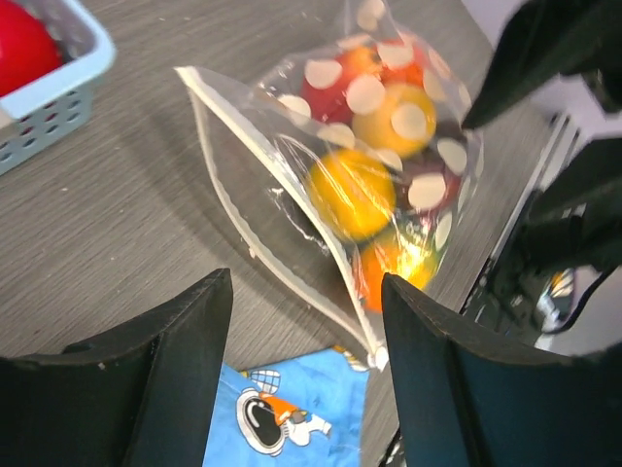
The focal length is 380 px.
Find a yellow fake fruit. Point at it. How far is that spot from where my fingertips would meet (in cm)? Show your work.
Where the fingertips would meet: at (305, 278), depth ≈ 14.9 cm
Yellow fake fruit: at (351, 190), depth ≈ 28.0 cm
Forward = object depth − fingertip depth = 28.0 − 14.9 = 13.1 cm
Right of the fingertips ≈ 3.2 cm
Down from the fingertips ≈ -5.0 cm
Straight-line distance = √(forward² + right² + down²) = √(13.1² + 3.2² + (-5.0)²) = 14.4 cm
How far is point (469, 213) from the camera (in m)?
0.439
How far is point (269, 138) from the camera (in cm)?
24.0
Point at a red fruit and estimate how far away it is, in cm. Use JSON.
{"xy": [327, 80], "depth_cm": 29.6}
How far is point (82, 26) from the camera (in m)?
0.195
